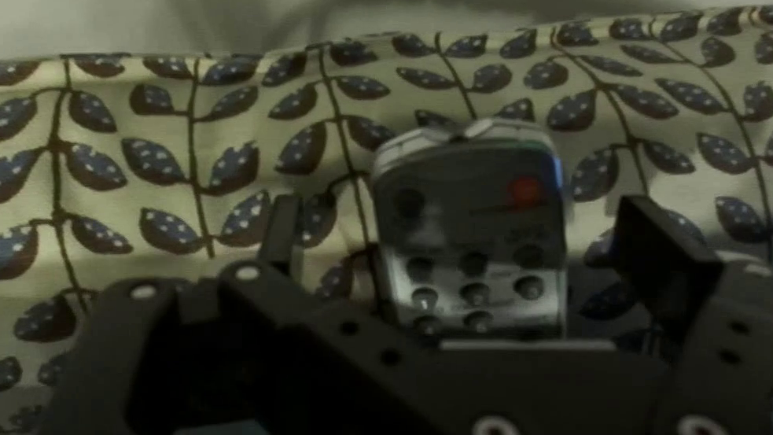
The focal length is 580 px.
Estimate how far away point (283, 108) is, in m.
0.18
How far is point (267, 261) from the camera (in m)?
0.12
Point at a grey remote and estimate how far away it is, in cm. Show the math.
Pixel: (473, 229)
Edges: (377, 230), (566, 225)
Apparent size = √((566 - 377)² + (230 - 225)²) = 189 px
Actual size ≈ 4.7 cm
Depth = focal length · actual size / apparent size = 580 · 4.7 / 189 = 14.4 cm
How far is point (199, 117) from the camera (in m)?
0.18
